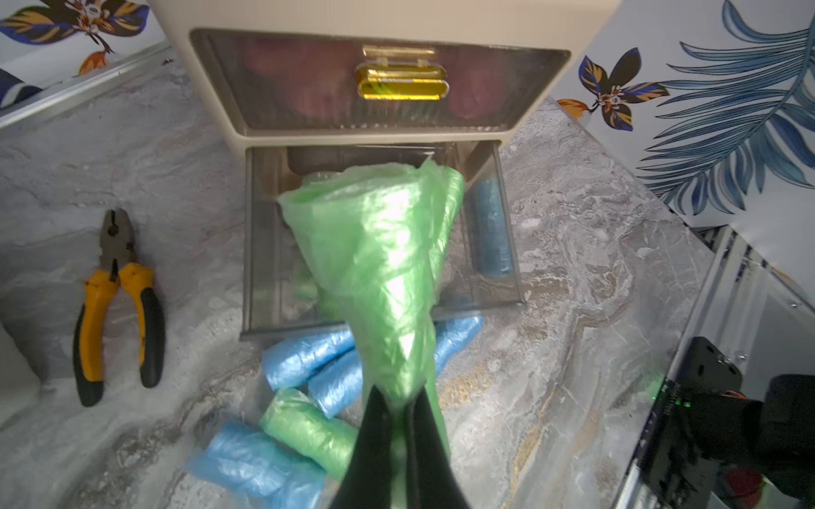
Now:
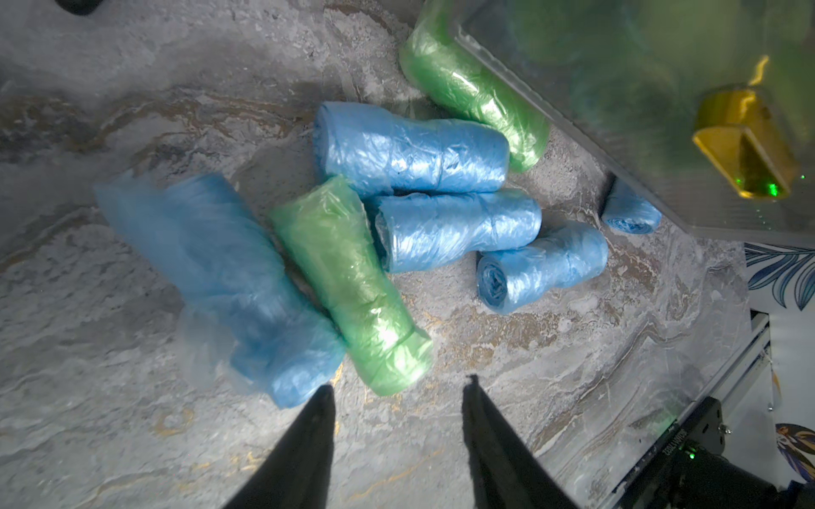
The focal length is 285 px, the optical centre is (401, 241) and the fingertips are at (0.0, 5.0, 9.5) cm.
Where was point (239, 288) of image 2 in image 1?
[252, 475]
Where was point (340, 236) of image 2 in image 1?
[289, 420]
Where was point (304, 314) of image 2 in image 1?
[291, 468]
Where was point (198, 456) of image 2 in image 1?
out of view
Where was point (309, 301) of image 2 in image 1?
[296, 457]
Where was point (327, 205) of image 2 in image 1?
[278, 408]
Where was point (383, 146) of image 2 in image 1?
[294, 360]
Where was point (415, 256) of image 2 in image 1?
[337, 402]
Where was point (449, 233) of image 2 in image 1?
[350, 378]
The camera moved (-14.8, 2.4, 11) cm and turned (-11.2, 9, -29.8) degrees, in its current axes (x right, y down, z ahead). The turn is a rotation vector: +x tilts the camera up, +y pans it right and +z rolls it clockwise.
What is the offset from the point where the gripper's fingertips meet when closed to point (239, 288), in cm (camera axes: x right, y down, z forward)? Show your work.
Match in image 1: (252, 475)
Lens distortion: small, but non-square pixels can throw off triangulation
Depth by eye ≈ 11.2 cm
Right of the camera ≈ -6.4 cm
Down from the camera ≈ 1.7 cm
From the fingertips = (right, down, depth) − fingertips = (-6.4, 1.7, 11.2) − (0.0, 5.0, 9.5) = (-6.4, -3.3, 1.7) cm
Between the fingers? no
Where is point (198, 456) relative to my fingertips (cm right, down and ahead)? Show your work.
Match in image 1: out of view, so can't triangulate
Depth by eye ≈ 13.5 cm
Right of the camera ≈ -9.6 cm
Down from the camera ≈ 9.6 cm
From the fingertips = (right, down, depth) − fingertips = (-9.6, 9.6, 13.5) − (0.0, 5.0, 9.5) = (-9.6, 4.6, 4.0) cm
Between the fingers? no
